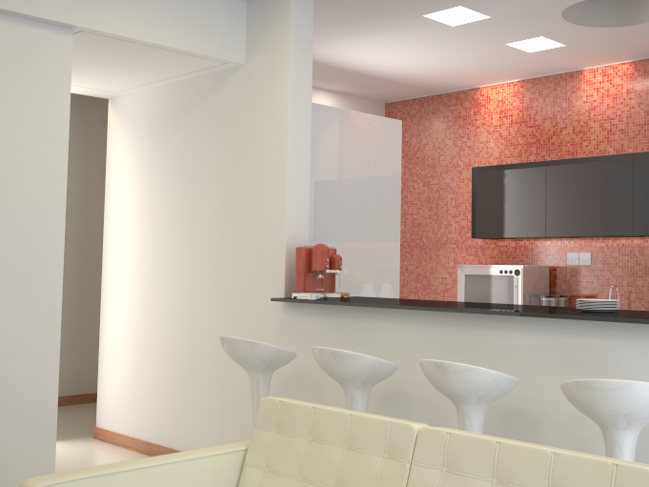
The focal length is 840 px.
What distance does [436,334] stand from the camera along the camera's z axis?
4.39 meters

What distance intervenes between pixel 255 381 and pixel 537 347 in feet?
5.53

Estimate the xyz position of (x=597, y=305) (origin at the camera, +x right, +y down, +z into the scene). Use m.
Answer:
(1.32, 0.30, 4.02)

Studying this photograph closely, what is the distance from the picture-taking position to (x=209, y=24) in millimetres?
5511

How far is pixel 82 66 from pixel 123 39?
2.86ft

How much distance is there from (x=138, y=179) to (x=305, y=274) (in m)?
2.15

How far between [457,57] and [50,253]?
3.78 meters

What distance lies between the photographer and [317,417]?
2.93m

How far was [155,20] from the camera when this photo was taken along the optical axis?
525cm

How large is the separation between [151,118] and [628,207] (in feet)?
12.5

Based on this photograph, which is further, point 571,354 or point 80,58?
point 80,58

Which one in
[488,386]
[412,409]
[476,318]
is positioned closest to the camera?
[488,386]

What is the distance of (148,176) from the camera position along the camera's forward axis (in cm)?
657

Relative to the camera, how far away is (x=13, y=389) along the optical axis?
15.6ft

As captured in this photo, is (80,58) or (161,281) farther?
(161,281)

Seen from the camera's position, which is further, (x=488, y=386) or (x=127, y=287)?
(x=127, y=287)

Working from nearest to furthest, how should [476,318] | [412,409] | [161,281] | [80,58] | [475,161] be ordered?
[476,318] < [412,409] < [80,58] < [161,281] < [475,161]

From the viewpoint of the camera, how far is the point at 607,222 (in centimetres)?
666

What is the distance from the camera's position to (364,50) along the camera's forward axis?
6.88 metres

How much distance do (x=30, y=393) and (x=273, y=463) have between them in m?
2.31

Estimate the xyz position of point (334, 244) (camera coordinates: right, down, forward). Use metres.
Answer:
(0.07, 0.01, 5.83)

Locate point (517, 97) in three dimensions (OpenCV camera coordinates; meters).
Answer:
(1.81, -1.37, 7.76)

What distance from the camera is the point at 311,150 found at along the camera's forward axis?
5.69m
